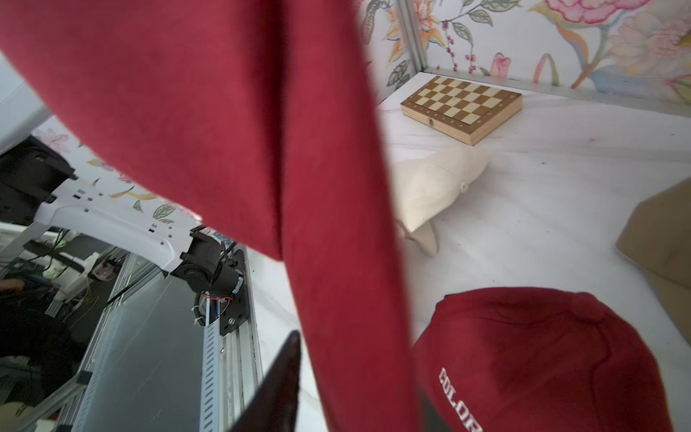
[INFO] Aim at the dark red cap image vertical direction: down
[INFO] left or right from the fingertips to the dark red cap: right
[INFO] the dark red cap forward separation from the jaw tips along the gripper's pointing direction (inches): 1.9
